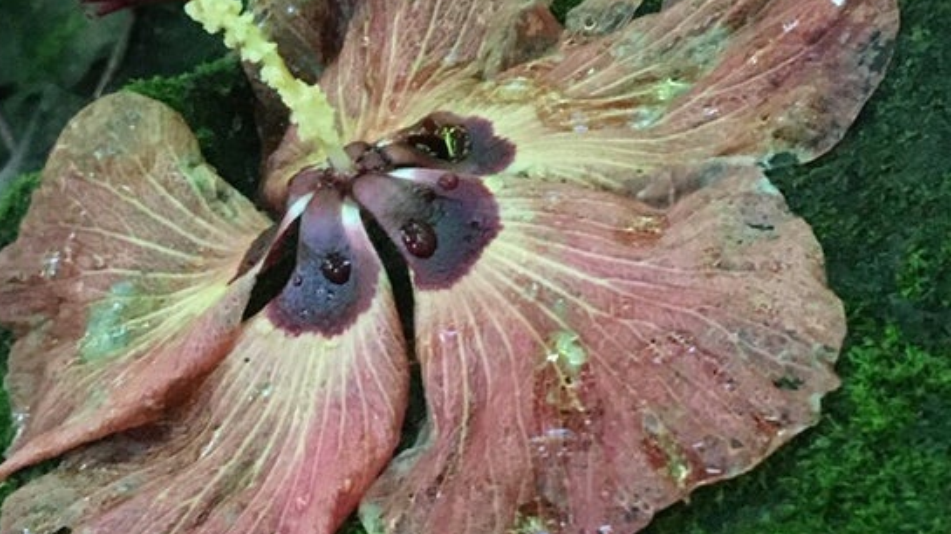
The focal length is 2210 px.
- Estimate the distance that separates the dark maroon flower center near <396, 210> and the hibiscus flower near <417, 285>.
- 10mm
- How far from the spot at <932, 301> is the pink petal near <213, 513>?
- 69mm
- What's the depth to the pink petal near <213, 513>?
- 207mm
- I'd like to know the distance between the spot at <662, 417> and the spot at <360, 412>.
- 30mm
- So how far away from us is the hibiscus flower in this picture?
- 214mm
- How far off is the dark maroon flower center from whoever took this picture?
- 221mm
